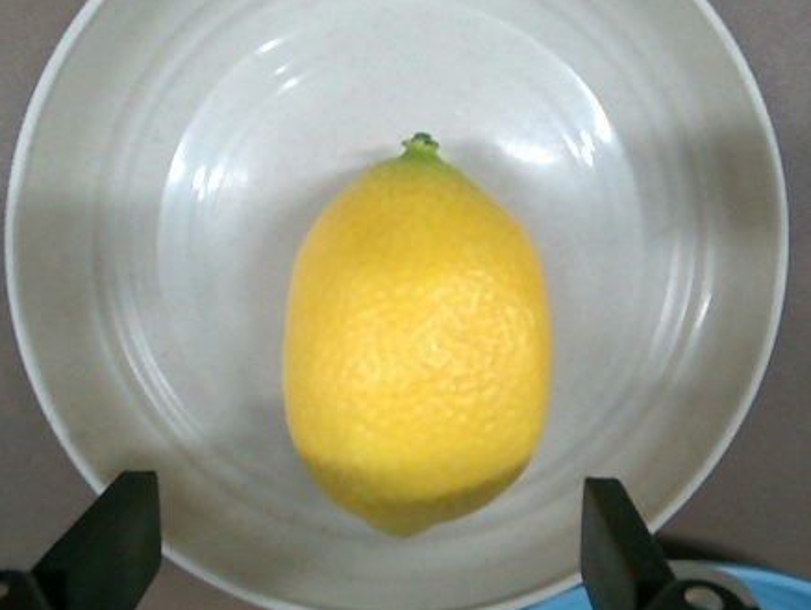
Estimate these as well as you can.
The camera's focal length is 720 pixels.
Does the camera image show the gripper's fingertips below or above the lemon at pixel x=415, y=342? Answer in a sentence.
In the camera image, the gripper's fingertips are below the lemon at pixel x=415, y=342.

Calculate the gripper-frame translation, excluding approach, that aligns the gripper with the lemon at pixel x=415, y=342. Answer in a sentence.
You'd go 1.0 cm to the right and 4.4 cm up.

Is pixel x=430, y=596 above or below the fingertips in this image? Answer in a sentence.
In the image, pixel x=430, y=596 is below the fingertips.

